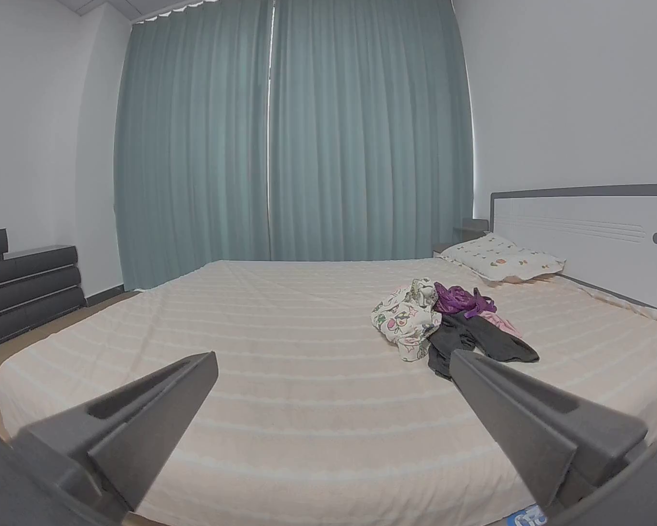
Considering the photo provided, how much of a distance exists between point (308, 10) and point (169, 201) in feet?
7.027

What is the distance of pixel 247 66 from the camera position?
168.2cm

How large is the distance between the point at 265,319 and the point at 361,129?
1644 mm

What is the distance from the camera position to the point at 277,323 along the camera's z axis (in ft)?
2.536

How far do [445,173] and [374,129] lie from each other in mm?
690

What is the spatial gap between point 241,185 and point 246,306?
1353 millimetres

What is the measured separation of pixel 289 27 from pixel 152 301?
91.16 inches

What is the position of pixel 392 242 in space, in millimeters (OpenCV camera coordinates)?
(519, -166, 1994)

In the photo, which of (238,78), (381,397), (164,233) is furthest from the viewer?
(164,233)

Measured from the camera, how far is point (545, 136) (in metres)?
0.980

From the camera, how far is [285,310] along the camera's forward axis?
883mm

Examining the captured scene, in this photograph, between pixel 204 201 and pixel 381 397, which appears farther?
pixel 204 201

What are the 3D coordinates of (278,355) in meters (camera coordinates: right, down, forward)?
(-0.124, 0.233, 0.606)

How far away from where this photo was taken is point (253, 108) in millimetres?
1769

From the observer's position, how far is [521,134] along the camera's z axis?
1168mm

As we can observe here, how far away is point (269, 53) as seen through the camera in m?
1.642

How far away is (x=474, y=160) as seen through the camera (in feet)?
5.837

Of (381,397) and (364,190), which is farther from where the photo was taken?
(364,190)

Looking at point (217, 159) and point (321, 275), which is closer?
point (321, 275)

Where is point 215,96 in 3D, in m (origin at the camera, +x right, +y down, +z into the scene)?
(-0.993, -1.409, 1.754)

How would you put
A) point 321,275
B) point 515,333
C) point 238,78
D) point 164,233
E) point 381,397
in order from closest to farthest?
point 381,397 → point 515,333 → point 321,275 → point 238,78 → point 164,233

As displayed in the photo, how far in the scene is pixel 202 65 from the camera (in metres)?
1.679

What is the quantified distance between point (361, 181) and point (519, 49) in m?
1.468
